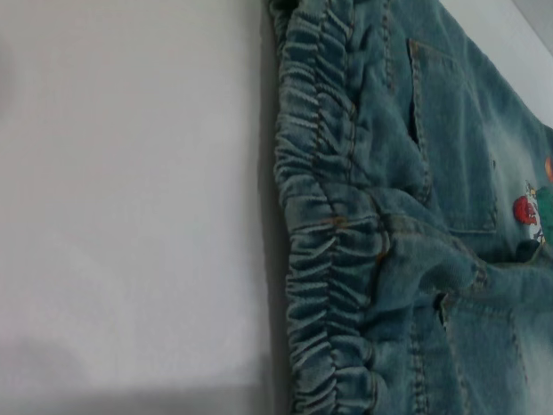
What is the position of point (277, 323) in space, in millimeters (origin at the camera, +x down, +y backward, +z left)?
(44, -206, 0)

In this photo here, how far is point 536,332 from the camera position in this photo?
387 millimetres

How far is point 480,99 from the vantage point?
0.386 meters

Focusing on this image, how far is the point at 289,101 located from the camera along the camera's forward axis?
8.41 inches

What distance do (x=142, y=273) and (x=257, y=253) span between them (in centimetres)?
5.2

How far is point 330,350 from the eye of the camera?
0.202m

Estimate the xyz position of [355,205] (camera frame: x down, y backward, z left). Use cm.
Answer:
(-0.1, -21.4, -3.1)

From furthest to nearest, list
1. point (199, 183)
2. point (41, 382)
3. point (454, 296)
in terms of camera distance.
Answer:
point (454, 296) > point (199, 183) > point (41, 382)

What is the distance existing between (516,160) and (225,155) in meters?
0.305

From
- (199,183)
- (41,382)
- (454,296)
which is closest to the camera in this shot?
(41,382)

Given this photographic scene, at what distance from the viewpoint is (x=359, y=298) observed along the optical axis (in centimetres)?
21.6

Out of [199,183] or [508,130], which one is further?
[508,130]

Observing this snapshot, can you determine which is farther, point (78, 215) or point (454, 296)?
point (454, 296)

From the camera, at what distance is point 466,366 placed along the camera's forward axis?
0.293 metres

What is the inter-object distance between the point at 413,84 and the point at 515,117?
186 mm

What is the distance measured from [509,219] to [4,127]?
1.108ft

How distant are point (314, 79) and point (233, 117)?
41mm

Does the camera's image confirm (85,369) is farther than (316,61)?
No

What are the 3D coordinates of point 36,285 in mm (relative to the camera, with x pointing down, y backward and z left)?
(20, -141, 62)

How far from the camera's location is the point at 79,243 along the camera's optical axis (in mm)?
152

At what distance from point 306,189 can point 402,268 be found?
2.08 inches

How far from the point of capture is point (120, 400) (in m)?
0.152

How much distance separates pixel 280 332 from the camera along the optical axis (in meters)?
0.207
